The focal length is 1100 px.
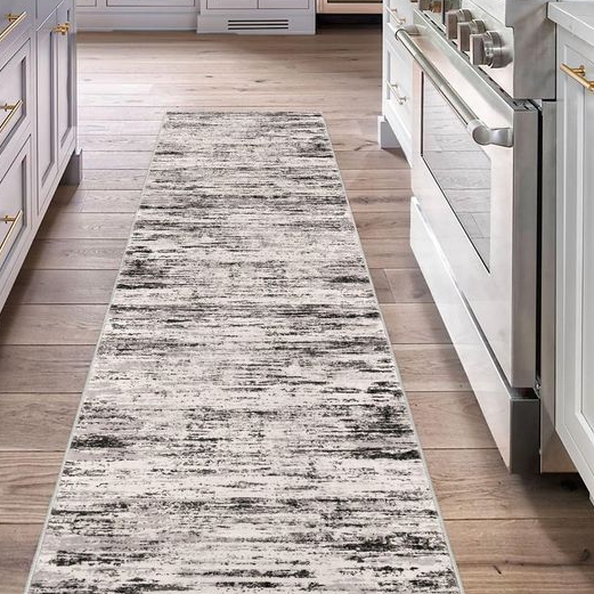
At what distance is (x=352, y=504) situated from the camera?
6.15 feet

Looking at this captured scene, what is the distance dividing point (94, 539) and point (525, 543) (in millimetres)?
685

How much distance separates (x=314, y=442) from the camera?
2.09m

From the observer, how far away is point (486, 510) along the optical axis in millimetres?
1880

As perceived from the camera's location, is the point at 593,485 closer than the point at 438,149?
Yes

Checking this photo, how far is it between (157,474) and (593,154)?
925mm

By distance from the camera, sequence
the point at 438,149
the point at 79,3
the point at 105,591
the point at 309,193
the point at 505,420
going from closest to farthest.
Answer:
the point at 105,591 → the point at 505,420 → the point at 438,149 → the point at 309,193 → the point at 79,3

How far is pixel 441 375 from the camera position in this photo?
2.40m

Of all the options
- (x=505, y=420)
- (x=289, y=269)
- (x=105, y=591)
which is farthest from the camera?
(x=289, y=269)

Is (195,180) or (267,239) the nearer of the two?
(267,239)

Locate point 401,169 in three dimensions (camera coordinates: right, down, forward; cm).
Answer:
(38, -46, 400)

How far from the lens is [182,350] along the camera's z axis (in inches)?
98.1

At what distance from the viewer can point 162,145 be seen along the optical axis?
4.33 meters

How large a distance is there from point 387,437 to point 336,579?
49 centimetres

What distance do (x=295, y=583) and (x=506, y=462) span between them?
0.51 metres

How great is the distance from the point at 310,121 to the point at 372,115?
11.5 inches

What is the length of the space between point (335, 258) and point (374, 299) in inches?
13.0

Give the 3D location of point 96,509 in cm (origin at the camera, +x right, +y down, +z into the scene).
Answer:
(-34, 35, 184)

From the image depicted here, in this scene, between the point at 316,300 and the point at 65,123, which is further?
the point at 65,123

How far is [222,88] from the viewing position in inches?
213

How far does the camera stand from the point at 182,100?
5106mm

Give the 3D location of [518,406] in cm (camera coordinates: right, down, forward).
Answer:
(38, 19, 191)

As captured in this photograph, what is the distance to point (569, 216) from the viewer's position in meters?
1.72
